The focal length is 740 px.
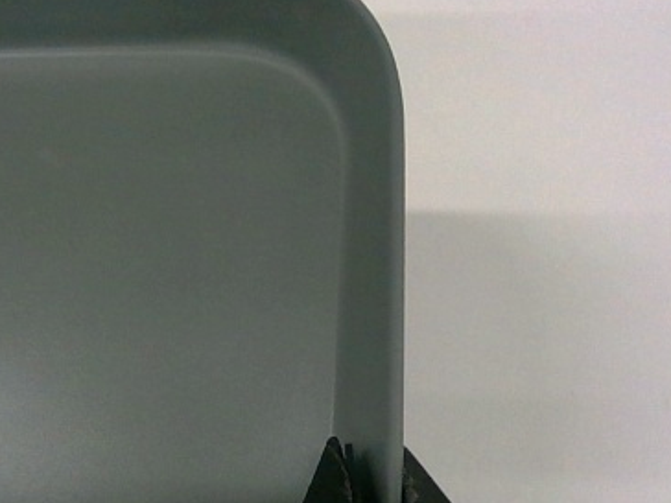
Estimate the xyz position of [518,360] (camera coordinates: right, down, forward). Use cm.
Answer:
(4.6, 2.7, 18.7)

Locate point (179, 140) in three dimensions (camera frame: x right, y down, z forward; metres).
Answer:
(-0.028, -0.020, 0.134)

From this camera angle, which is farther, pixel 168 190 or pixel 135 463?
pixel 168 190

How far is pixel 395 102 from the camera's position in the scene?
0.110 meters

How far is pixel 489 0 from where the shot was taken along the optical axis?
275 millimetres

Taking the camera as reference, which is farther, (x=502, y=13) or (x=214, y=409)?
(x=502, y=13)

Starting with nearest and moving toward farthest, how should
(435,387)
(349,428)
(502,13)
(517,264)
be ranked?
(349,428)
(435,387)
(517,264)
(502,13)

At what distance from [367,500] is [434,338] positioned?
0.308ft

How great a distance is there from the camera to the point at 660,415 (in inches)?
7.11

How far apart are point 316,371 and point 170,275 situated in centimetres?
2.9

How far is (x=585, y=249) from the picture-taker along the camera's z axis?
0.688 ft

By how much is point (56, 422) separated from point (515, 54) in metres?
0.204

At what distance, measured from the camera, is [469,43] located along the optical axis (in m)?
0.262

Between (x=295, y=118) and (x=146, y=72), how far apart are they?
0.111ft

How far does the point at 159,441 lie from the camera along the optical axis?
10.8cm

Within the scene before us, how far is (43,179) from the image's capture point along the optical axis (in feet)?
0.428

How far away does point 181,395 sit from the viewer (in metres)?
0.111

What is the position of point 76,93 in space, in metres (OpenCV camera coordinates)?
(-0.051, -0.031, 0.144)

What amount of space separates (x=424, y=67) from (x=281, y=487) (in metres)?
0.182

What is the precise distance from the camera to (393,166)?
10.5cm

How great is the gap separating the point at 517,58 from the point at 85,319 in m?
0.189

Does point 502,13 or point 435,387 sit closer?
point 435,387

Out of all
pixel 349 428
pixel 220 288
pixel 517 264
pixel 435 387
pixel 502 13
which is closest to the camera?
pixel 349 428
